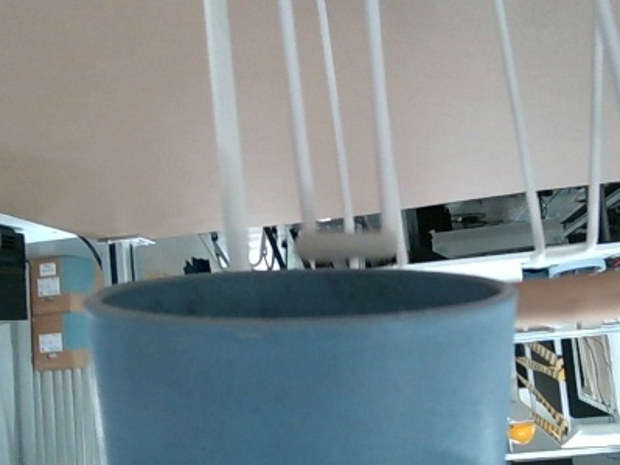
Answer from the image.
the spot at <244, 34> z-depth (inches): 14.1
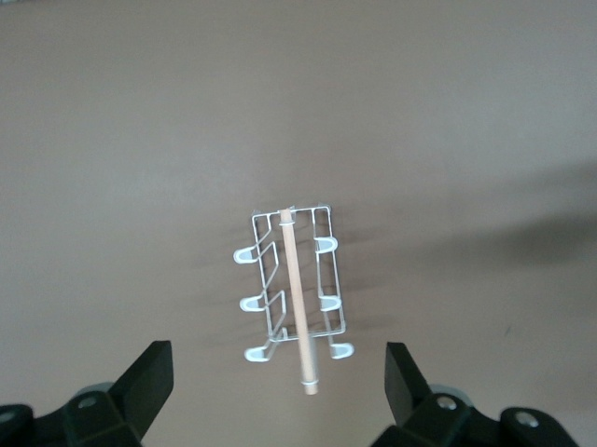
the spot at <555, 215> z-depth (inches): 24.6
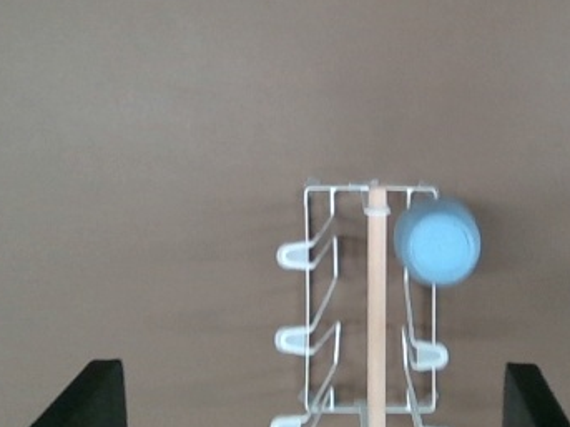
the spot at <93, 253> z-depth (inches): 27.2
